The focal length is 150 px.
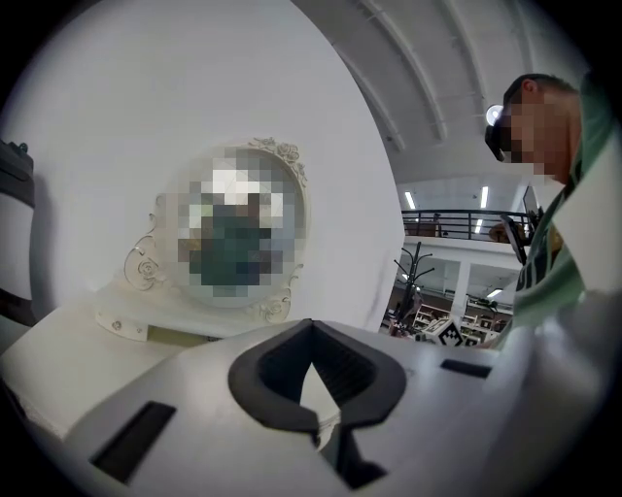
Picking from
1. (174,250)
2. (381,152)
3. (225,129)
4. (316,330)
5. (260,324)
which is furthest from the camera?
(381,152)

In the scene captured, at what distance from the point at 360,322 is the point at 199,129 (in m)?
1.564

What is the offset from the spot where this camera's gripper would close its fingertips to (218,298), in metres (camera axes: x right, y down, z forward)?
(-0.339, 0.126, 0.348)

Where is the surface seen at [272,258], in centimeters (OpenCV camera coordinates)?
(-16.8, 4.5, 62.8)

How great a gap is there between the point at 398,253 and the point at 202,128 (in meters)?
2.007

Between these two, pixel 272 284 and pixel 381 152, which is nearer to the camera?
pixel 272 284

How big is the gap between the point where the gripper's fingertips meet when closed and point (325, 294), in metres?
0.740

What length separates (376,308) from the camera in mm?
1358

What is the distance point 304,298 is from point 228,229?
18.72 inches

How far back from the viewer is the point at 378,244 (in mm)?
1207

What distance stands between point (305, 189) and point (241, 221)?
12.40 inches

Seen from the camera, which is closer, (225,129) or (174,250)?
(174,250)

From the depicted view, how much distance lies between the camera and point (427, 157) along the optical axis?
11.775ft

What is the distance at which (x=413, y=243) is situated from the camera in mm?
3113

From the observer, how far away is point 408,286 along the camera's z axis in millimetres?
1106

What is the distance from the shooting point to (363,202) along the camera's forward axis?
0.993 metres

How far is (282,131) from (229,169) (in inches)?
11.80

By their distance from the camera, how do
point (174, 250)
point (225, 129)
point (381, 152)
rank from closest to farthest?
point (174, 250) → point (225, 129) → point (381, 152)

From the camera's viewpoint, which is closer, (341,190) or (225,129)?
(225,129)

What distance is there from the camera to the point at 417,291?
1091 millimetres

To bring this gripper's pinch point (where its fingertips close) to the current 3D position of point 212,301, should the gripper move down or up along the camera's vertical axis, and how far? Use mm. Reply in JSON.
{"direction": "down", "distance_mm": 135}

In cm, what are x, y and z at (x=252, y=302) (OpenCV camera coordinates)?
(-23.3, 21.5, 53.9)

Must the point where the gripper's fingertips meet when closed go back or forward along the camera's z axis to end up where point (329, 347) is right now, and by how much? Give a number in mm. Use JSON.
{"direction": "back", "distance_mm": 28}

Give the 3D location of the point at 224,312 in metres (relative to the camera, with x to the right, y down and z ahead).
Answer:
(-0.327, 0.240, 0.479)

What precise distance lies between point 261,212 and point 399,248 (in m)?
1.695

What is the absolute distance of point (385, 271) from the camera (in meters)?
1.378

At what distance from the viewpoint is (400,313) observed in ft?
3.543
